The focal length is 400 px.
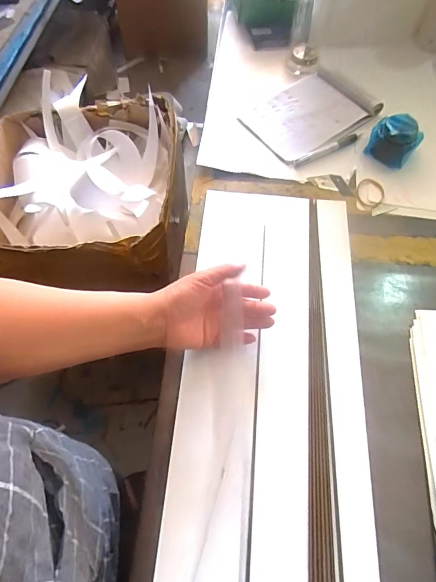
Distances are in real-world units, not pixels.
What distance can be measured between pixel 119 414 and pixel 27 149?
2.534ft

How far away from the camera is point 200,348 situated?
46.6 cm

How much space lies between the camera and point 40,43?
172.0 centimetres

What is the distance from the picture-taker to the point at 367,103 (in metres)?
0.670

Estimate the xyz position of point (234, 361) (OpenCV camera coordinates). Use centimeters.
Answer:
(1.9, 8.2, 46.8)

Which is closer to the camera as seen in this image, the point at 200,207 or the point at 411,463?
the point at 411,463

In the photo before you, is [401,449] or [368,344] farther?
[368,344]

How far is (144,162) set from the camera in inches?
46.81

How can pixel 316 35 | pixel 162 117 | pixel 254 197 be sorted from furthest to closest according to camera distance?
pixel 162 117, pixel 316 35, pixel 254 197

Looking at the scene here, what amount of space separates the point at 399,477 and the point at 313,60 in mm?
701

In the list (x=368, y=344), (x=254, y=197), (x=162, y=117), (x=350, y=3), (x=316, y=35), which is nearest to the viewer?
(x=368, y=344)

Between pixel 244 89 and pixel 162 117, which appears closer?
pixel 244 89

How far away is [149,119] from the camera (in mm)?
1134

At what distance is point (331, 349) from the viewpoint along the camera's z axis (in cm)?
47.2

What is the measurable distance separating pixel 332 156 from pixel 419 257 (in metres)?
0.213

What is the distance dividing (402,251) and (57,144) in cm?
94.6

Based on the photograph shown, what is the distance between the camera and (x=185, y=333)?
1.413 ft

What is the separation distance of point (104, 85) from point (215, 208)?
1802mm

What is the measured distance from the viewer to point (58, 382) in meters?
1.185

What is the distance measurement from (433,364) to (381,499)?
0.162m

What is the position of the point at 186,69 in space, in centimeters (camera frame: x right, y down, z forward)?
(-17.7, -122.7, 222.9)

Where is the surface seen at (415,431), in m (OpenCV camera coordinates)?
(0.213, 0.151, 0.433)

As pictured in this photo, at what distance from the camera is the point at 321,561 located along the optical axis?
1.294 ft
